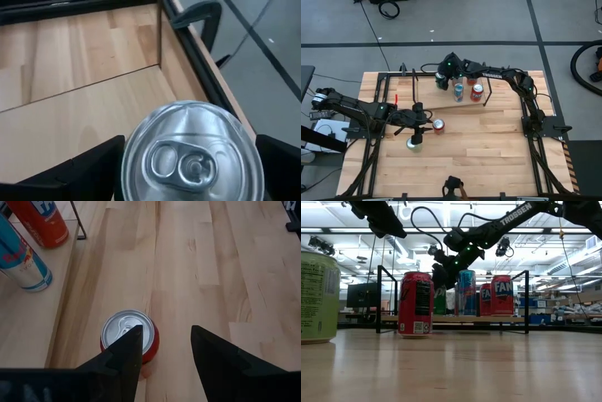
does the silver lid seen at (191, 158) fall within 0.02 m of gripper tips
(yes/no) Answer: no
